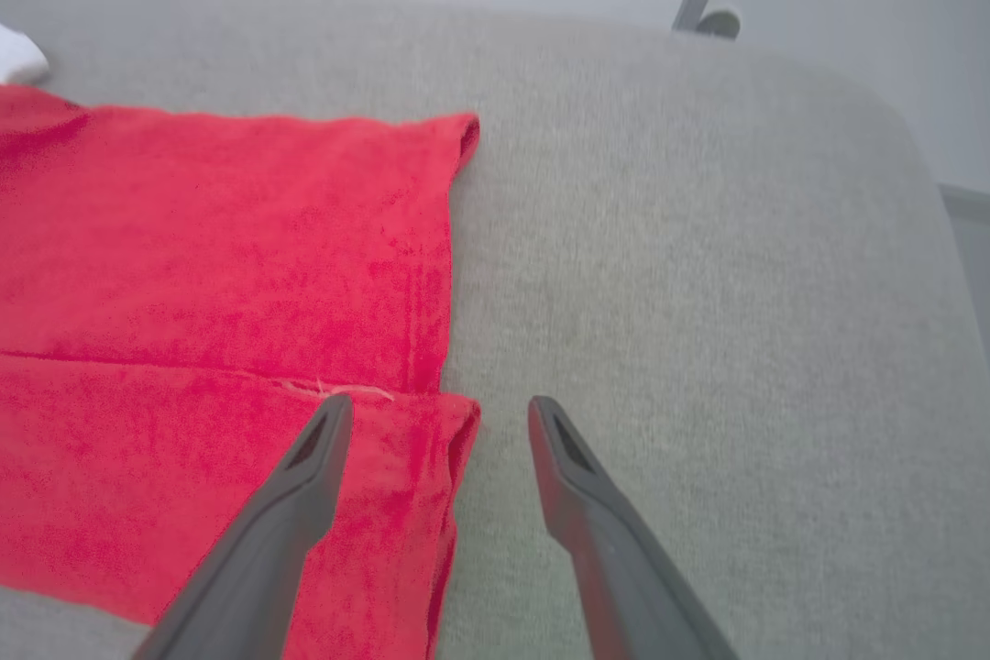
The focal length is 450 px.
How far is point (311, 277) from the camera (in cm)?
19.5
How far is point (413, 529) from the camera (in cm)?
15.5
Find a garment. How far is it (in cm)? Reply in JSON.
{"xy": [138, 273], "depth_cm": 19.7}
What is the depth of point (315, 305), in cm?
19.0
